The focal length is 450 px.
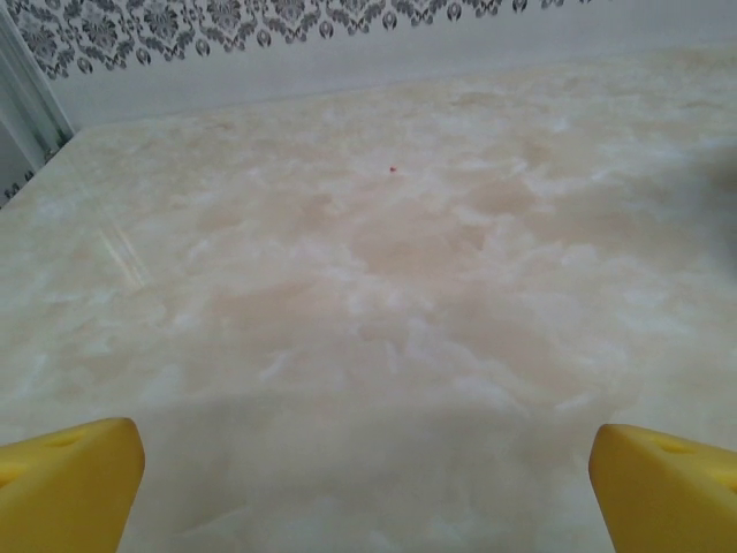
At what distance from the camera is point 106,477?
0.083 m

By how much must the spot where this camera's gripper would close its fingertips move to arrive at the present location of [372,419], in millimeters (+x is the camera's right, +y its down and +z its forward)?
(4, 18, 76)

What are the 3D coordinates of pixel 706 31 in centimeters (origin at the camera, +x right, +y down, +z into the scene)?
(32.8, -23.6, 42.7)

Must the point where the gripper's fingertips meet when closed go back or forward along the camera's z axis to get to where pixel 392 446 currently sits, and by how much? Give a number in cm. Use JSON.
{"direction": "forward", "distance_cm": 6.7}

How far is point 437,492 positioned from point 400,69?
1.342 ft

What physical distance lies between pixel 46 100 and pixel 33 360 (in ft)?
1.181

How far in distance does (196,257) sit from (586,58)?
1.381 feet

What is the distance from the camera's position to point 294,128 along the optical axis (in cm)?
36.9

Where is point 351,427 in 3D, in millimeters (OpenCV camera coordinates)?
(-3, 55, 168)

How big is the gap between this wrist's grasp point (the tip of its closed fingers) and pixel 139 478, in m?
0.049

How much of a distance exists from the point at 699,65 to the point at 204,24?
0.428 m

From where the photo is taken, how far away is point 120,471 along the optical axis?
8.7 cm

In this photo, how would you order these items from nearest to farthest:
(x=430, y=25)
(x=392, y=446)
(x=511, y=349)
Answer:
(x=392, y=446)
(x=511, y=349)
(x=430, y=25)

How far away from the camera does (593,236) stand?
0.749ft

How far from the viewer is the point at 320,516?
0.479 ft

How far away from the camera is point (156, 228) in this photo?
286 millimetres

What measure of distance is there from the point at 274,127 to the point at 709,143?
1.007 ft

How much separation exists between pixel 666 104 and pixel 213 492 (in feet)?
1.231

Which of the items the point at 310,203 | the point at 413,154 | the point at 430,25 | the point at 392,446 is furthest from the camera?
the point at 430,25

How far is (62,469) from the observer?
72 millimetres

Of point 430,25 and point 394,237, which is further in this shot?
point 430,25

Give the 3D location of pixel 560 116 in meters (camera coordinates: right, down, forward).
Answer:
(0.145, -0.119, 0.328)

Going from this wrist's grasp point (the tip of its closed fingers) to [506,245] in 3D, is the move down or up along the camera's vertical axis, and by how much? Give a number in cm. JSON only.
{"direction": "up", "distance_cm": 5.2}

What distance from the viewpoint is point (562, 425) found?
15.8 centimetres

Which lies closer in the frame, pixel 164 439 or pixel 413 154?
pixel 164 439

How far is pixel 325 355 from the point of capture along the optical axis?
194mm
